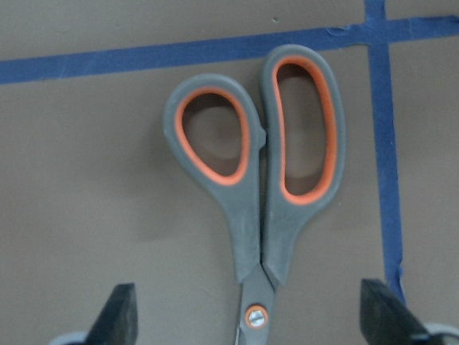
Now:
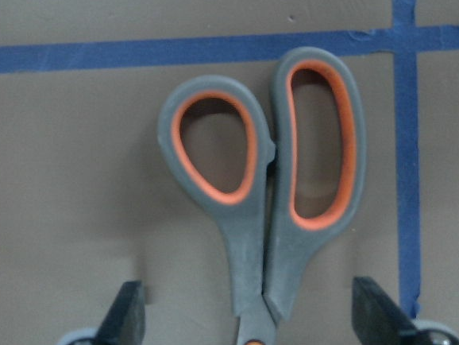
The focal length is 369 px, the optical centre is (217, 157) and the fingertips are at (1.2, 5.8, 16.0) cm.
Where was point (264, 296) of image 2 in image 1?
[263, 264]
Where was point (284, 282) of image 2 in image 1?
[279, 251]
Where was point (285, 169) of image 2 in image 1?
[275, 153]
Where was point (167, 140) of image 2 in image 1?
[171, 132]
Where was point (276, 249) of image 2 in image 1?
[271, 222]
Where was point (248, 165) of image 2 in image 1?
[243, 151]
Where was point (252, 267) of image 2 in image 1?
[250, 239]
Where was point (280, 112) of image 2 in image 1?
[269, 103]
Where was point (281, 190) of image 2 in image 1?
[273, 171]
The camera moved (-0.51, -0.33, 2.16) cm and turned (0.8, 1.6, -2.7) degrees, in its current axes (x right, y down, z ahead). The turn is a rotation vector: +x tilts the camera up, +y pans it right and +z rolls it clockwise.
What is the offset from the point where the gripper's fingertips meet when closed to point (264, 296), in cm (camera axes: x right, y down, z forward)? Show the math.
Match in image 1: (263, 264)
Lens distortion: small
With the camera's turn undone = (263, 264) rotated by (-0.8, -1.6, 2.7) degrees = (248, 271)
Parallax in y = 271 − 296 = -25 px
Pixels from centre = 271 − 157 = 114 px
Depth = (focal length × move down − pixels from centre × move ahead) / parallax = (369 × (-0.33) − 114 × 2.16) / (-25) = (-121.77 − 246.24) / (-25) = -368.01 / (-25) = 14.7 cm
Right of the camera = (x − centre x) × depth / focal length = (264 − 217) × 14.7 / 369 = 1.9 cm
Down from the camera = (y − centre y) × depth / focal length = (296 − 157) × 14.7 / 369 = 5.5 cm
Offset = (right, down, depth) − fingertips = (1.9, 5.5, 14.7) − (1.2, 5.8, 16.0) = (0.7, -0.3, -1.3) cm
Between the fingers? yes
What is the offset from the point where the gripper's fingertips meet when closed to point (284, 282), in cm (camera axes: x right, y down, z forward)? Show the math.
Match in image 1: (279, 251)
Lens distortion: small
With the camera's turn undone = (279, 251) rotated by (-0.8, -1.6, 2.7) degrees = (264, 259)
Parallax in y = 259 − 282 = -23 px
Pixels from centre = 259 − 157 = 102 px
Depth = (focal length × move down − pixels from centre × move ahead) / parallax = (369 × (-0.33) − 102 × 2.16) / (-23) = (-121.77 − 220.32) / (-23) = -342.09 / (-23) = 14.9 cm
Right of the camera = (x − centre x) × depth / focal length = (284 − 217) × 14.9 / 369 = 2.7 cm
Down from the camera = (y − centre y) × depth / focal length = (282 − 157) × 14.9 / 369 = 5.0 cm
Offset = (right, down, depth) − fingertips = (2.7, 5.0, 14.9) − (1.2, 5.8, 16.0) = (1.5, -0.8, -1.1) cm
Between the fingers? yes
